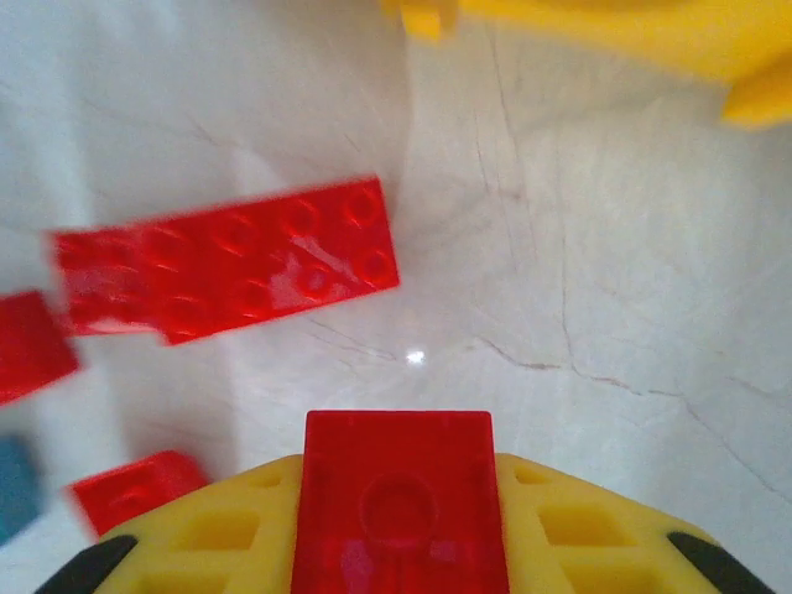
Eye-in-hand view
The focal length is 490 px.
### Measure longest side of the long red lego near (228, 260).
9.5 cm

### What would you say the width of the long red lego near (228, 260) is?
3.0 cm

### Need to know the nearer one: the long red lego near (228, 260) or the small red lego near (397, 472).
the small red lego

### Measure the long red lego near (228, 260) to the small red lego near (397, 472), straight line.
7.1 cm

